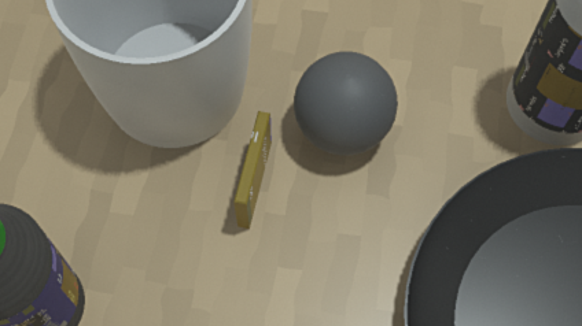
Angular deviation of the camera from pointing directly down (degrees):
26
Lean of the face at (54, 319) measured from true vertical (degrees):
0
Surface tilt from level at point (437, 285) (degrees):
28
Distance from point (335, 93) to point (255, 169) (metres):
0.06
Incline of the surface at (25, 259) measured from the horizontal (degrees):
59
